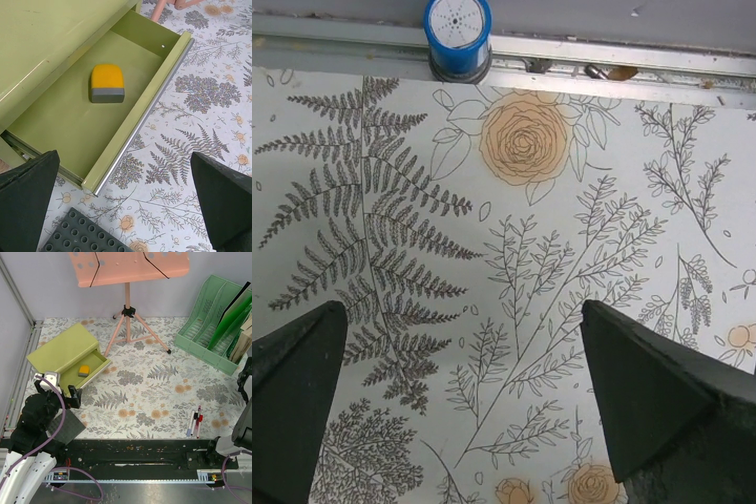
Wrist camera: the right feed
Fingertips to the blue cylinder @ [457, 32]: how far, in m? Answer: 0.114m
